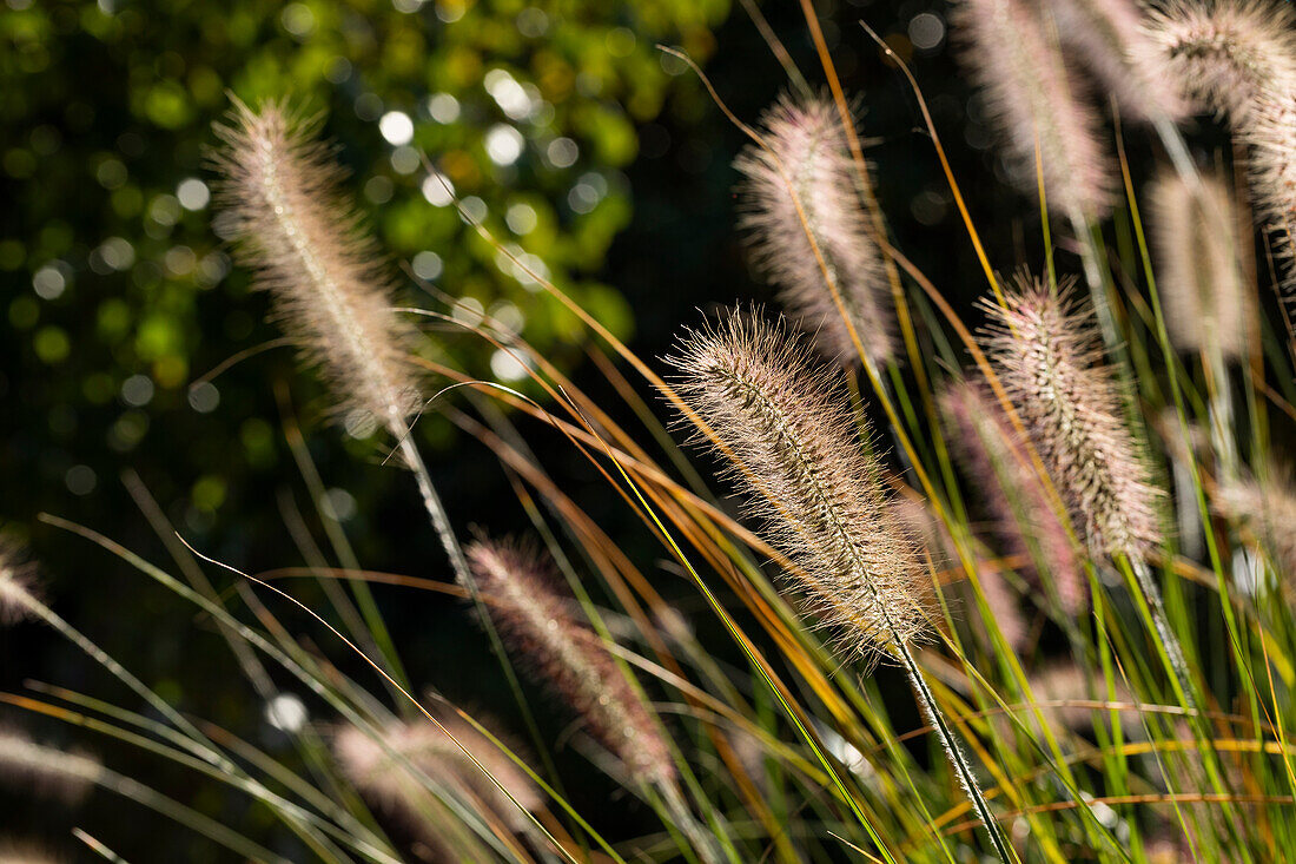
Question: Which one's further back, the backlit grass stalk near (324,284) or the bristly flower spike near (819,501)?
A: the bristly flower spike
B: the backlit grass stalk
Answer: B: the backlit grass stalk

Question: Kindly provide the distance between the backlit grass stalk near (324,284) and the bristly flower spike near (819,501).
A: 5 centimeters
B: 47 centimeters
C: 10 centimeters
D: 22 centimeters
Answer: D: 22 centimeters

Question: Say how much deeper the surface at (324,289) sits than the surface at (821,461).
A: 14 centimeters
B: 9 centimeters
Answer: A: 14 centimeters

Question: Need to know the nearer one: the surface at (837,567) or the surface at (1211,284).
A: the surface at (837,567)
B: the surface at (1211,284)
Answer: A: the surface at (837,567)

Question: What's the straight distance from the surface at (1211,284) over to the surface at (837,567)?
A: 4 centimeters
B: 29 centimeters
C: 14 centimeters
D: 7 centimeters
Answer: B: 29 centimeters

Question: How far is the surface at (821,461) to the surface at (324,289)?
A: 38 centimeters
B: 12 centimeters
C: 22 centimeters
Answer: C: 22 centimeters

